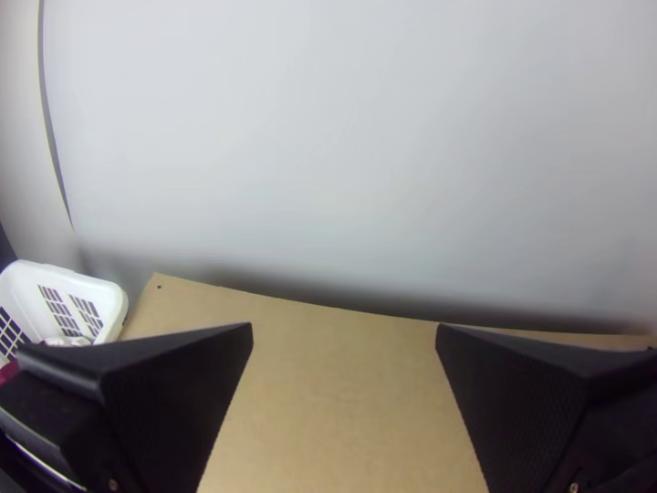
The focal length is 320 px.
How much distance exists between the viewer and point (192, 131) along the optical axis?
445 millimetres

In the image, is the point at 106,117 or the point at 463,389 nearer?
the point at 463,389

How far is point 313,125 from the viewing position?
16.67 inches

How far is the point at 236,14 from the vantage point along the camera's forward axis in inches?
13.10

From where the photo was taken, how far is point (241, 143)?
451mm

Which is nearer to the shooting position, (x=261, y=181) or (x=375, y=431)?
(x=375, y=431)

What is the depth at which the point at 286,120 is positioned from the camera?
1.389 ft

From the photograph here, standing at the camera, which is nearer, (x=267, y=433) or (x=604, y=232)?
(x=267, y=433)

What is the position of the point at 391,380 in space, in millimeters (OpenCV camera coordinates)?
(81, 176, 382)

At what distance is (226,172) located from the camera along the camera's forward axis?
482 mm

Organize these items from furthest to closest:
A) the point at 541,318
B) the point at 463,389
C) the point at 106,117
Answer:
1. the point at 541,318
2. the point at 106,117
3. the point at 463,389

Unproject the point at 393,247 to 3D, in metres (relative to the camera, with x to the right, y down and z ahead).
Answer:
(0.111, 0.002, 0.529)

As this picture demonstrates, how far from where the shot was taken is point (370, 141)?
426 mm

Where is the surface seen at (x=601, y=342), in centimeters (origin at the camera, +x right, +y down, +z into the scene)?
(58.0, 20.4, 45.7)

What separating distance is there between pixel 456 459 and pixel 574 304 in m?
0.512

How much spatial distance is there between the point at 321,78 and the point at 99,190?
0.509 m

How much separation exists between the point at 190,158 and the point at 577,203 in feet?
2.204

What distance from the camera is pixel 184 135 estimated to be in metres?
0.450

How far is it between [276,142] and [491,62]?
331 millimetres

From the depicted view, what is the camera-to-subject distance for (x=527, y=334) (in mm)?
464

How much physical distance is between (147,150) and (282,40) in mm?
300

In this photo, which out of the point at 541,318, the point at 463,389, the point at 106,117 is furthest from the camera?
the point at 541,318

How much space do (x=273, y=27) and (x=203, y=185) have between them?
282 mm
